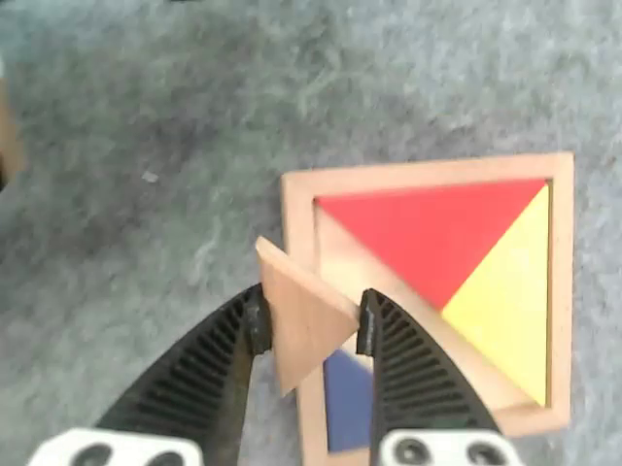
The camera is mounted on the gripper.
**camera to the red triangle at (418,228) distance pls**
Along the camera's viewing axis, the red triangle at (418,228) is 7.0 inches out.

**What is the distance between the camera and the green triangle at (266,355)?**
There isn't a green triangle in this view.

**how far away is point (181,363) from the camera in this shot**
Along the camera's viewing axis, point (181,363) is 3.7 inches out.

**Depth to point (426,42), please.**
The distance between the camera and point (426,42) comes out to 7.1 inches.

